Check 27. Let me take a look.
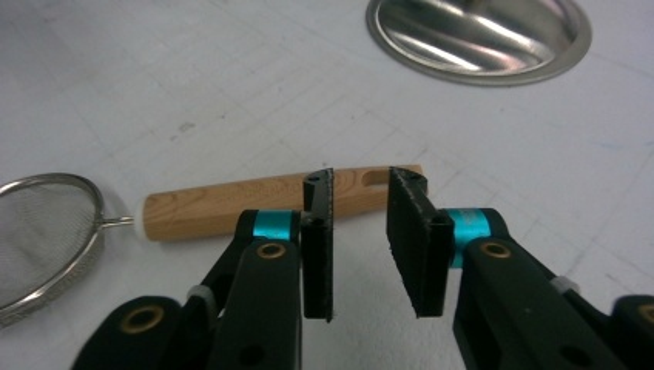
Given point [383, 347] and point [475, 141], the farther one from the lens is point [475, 141].
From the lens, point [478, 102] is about 8 in away.
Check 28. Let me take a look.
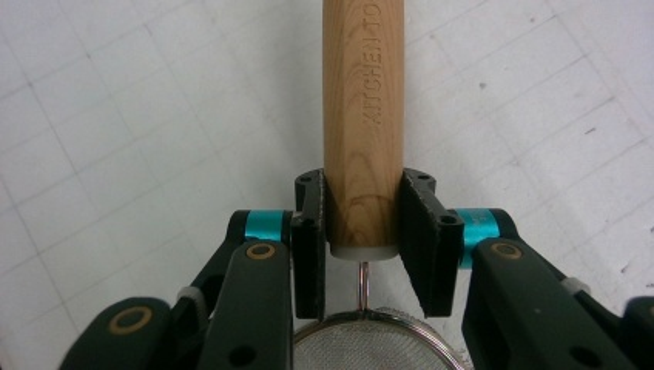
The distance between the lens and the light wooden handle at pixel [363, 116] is 4 in.
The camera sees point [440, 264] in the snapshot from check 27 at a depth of 3 in.
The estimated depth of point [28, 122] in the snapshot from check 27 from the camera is 8 in.
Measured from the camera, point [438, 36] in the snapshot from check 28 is 5 in away.
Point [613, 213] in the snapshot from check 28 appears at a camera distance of 5 in.
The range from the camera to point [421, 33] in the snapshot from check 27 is 8 in.
